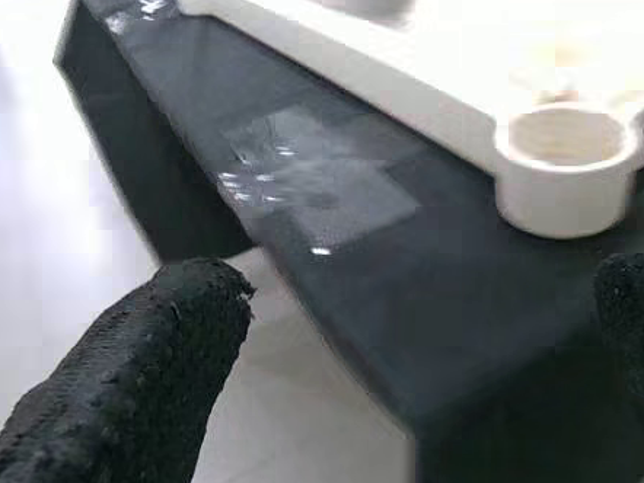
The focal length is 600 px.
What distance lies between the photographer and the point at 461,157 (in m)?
0.318

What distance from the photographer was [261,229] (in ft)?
1.019

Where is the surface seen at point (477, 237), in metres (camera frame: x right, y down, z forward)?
(0.071, -0.002, 0.264)

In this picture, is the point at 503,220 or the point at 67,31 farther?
the point at 67,31

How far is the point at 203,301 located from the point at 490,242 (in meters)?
0.195

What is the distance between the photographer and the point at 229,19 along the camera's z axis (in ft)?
1.905

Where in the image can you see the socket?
(563, 157)

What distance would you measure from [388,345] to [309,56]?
0.941 ft

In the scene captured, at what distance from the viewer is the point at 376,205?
300 mm

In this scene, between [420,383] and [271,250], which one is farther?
[271,250]

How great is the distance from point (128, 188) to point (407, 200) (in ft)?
2.726

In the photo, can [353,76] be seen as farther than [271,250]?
Yes

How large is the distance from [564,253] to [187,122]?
0.287 metres

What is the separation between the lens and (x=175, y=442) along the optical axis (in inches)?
3.02

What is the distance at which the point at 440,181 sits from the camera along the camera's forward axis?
306 millimetres

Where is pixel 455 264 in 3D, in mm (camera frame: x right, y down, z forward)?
(58, 10, 255)

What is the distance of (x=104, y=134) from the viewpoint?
978mm

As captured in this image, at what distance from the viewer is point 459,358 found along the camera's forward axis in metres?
0.215
